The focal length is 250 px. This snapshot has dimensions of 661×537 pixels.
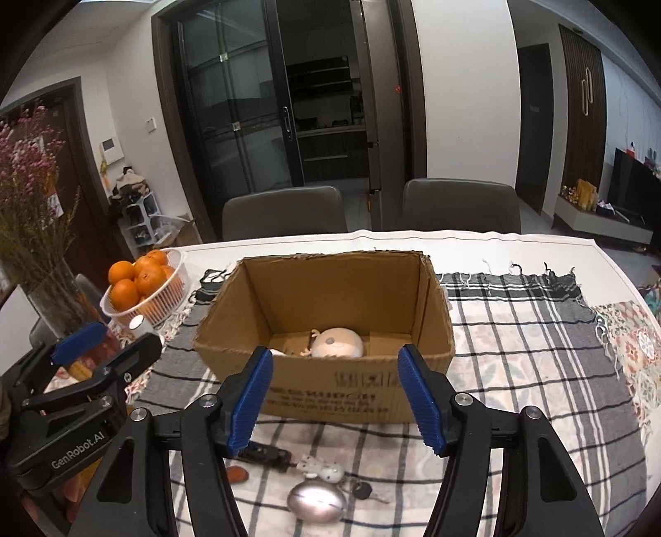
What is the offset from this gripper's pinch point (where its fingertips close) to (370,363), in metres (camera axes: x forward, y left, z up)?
(0.051, -0.025, -0.022)

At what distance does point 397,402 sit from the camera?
8.64 inches

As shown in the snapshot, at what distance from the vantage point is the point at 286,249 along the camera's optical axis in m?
0.619

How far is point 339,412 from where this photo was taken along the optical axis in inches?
9.78

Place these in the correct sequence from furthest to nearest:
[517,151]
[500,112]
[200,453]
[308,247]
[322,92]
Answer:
[322,92], [517,151], [500,112], [308,247], [200,453]

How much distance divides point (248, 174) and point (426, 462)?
1690 millimetres

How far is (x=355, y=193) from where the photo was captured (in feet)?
9.435

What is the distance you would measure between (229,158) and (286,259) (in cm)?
149.5

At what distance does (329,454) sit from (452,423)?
244 millimetres

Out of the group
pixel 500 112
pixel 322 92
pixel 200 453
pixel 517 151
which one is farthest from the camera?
pixel 322 92

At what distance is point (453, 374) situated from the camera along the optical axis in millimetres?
306

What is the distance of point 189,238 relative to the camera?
62.34 inches

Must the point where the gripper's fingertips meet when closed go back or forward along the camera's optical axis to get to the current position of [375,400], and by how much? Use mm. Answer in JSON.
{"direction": "forward", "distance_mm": 90}

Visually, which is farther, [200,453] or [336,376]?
[336,376]

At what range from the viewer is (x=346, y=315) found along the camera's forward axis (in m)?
0.353

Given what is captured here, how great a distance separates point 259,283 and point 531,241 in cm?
66.7

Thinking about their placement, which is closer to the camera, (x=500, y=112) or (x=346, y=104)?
(x=500, y=112)

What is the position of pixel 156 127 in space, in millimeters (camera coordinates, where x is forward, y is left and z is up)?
(1141, 1190, 1047)

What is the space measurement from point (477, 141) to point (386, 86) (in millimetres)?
609

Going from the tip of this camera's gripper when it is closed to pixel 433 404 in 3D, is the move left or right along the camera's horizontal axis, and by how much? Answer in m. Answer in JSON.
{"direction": "right", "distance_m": 0.031}

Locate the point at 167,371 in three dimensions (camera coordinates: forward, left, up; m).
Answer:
(0.354, 0.289, -0.151)

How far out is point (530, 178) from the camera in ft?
7.145

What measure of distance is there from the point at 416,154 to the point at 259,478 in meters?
1.434

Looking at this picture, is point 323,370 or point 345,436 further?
point 345,436

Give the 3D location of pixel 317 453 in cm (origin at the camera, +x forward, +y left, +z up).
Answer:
(25.0, 2.0, -19.8)

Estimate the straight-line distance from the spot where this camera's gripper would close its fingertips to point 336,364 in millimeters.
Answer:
60

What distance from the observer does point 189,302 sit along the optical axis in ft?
1.651
